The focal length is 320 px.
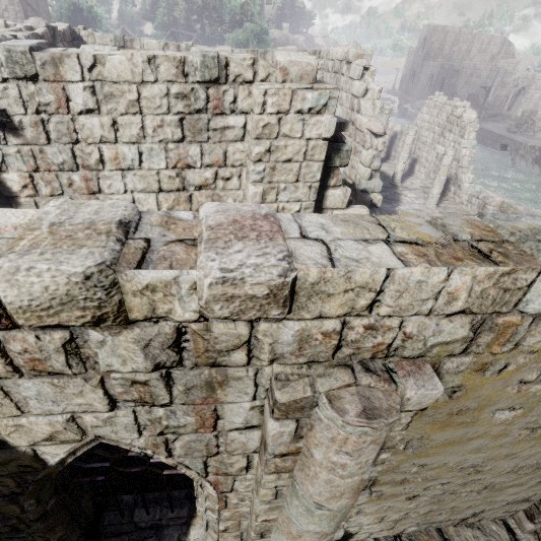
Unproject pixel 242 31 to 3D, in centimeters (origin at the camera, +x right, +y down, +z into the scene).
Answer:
(-536, -4365, 6121)

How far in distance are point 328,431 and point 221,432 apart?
1076mm

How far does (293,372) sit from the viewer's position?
2.53 meters

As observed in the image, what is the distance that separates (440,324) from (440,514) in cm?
511

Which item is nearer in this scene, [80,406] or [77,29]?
[80,406]

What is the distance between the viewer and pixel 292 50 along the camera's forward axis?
13353 millimetres

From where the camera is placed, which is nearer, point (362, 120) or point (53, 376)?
point (53, 376)

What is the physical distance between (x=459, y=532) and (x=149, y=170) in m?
8.67

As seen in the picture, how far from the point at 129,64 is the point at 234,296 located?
433cm

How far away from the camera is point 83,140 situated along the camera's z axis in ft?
16.3

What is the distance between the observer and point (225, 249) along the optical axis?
6.58ft

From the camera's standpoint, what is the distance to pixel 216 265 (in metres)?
1.87

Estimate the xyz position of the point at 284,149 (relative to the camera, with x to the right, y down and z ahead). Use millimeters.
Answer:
(221, -1972, 5430)

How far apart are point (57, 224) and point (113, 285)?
2.09 feet

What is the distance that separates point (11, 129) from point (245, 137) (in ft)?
11.4

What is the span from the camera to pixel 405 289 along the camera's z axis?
2224 millimetres

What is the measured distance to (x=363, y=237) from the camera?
2.39 m

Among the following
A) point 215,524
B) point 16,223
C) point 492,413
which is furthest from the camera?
point 215,524

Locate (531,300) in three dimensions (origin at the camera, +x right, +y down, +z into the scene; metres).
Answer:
(1.89, 0.23, 2.46)

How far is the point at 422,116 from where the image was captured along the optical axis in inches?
896

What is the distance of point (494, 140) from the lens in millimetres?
46022

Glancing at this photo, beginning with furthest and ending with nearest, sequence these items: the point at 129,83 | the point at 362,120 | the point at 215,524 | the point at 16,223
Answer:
the point at 362,120 > the point at 129,83 > the point at 215,524 > the point at 16,223

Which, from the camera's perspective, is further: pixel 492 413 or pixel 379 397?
pixel 492 413
